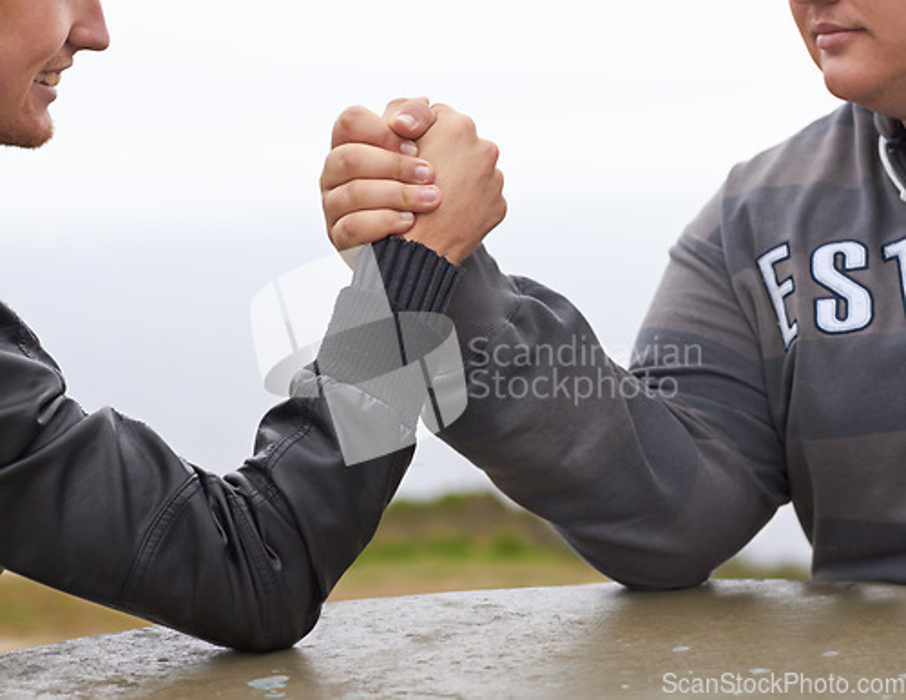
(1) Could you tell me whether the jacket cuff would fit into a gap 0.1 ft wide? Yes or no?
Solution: no
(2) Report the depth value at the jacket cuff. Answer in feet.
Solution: 4.8 ft
